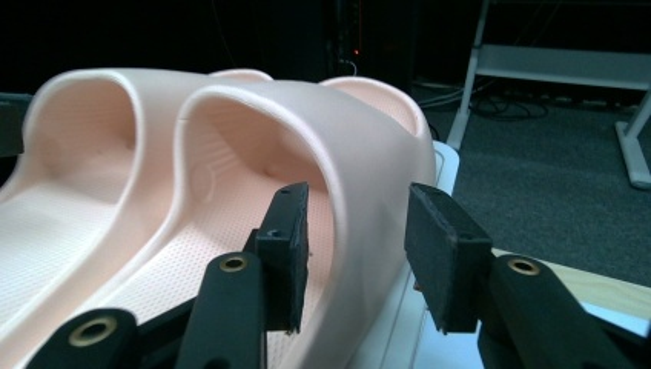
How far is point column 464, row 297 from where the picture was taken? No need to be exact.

That's 7cm.

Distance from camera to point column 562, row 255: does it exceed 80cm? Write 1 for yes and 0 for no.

1

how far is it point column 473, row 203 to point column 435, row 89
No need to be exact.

Somewhere around 102cm.

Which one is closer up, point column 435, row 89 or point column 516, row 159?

Point column 516, row 159 is in front.

